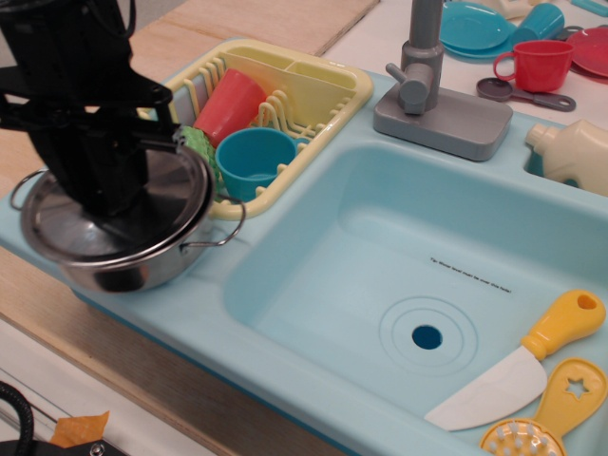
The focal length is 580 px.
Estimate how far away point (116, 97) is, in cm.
25.0
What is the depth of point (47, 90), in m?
0.25
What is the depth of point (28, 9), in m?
0.22
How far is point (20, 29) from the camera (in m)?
0.23
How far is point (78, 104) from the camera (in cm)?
25.3
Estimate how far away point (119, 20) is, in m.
0.27
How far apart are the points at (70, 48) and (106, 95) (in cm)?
2.3
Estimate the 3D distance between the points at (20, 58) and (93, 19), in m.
0.04
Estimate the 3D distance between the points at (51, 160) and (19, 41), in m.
0.06
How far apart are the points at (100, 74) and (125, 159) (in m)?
0.04
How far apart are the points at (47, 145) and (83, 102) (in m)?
0.04
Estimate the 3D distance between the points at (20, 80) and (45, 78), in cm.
2.8
